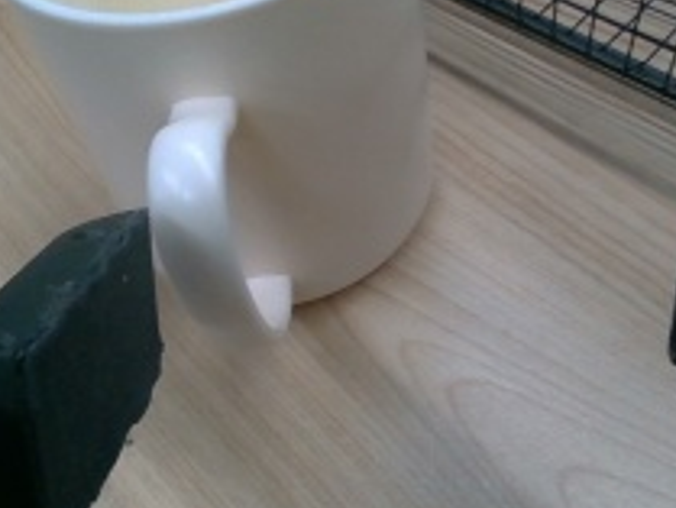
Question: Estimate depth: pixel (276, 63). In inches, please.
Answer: 4.7 in

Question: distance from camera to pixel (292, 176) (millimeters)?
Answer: 140 mm

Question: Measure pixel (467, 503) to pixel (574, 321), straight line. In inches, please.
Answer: 2.0 in

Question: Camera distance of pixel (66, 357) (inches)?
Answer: 2.8 in

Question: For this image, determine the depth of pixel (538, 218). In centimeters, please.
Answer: 18.6 cm

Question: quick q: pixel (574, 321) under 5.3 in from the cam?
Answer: No

